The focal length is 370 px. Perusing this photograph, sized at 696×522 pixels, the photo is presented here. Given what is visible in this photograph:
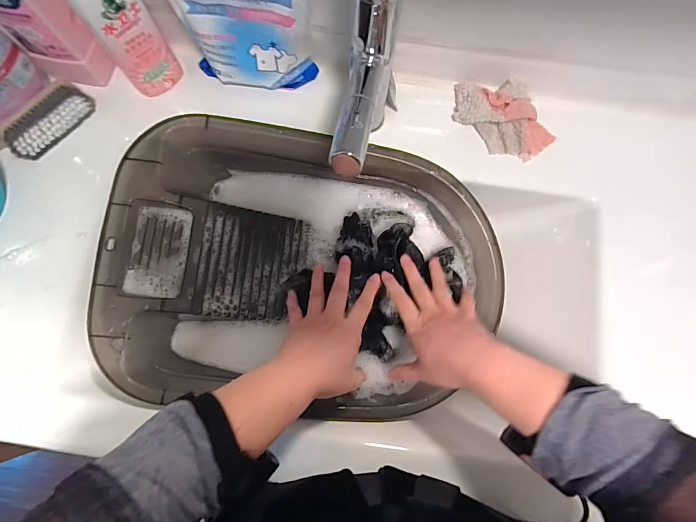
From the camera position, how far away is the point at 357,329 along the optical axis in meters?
0.408

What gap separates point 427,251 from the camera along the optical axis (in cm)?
51.0

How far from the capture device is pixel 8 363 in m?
0.405

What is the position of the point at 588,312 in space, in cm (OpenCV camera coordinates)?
(29.4, 6.3, 45.0)

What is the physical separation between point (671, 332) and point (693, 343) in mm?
32

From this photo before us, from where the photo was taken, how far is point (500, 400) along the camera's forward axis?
1.045ft

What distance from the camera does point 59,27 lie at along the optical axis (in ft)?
1.337

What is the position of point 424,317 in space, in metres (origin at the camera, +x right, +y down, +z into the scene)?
(0.086, 0.063, 0.416)

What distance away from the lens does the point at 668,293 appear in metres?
0.553

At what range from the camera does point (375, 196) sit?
0.510 m

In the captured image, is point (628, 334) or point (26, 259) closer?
point (26, 259)

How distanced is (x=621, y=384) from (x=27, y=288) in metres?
0.856

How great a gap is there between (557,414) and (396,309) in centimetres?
19.2

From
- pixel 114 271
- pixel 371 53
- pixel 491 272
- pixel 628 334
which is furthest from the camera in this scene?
pixel 628 334

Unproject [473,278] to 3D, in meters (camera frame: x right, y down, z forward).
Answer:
(0.167, 0.023, 0.492)

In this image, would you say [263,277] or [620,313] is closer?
[263,277]

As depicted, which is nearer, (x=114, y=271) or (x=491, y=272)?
(x=114, y=271)

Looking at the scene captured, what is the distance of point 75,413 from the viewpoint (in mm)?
395

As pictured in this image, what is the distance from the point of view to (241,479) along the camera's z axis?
288 mm

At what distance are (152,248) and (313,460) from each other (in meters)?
0.295

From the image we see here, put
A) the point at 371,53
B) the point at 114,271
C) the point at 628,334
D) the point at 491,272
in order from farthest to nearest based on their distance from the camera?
the point at 628,334 → the point at 491,272 → the point at 114,271 → the point at 371,53

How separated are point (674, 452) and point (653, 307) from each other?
0.416 meters

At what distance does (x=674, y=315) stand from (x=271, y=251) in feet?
1.933
